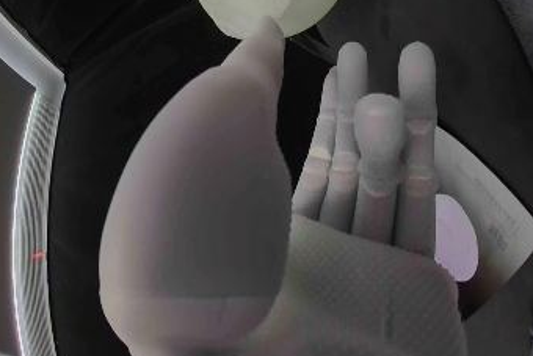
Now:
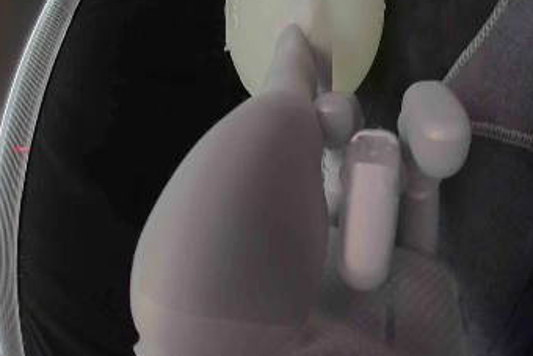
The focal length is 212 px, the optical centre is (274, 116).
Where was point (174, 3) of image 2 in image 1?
[149, 58]
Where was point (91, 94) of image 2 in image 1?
[92, 177]
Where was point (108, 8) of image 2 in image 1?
[90, 89]
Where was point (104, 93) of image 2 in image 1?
[103, 170]
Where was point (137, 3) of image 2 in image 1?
[115, 74]
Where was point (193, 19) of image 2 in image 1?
[170, 65]
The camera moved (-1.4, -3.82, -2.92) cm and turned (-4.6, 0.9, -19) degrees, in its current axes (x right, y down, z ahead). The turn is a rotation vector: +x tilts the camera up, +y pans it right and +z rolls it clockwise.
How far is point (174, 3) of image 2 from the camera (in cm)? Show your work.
Match in image 1: (149, 58)
Lens distortion: too large to triangulate
Depth ≈ 77.1 cm
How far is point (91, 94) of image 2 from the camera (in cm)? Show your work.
Match in image 1: (92, 177)
Lens distortion: too large to triangulate
Depth ≈ 70.9 cm
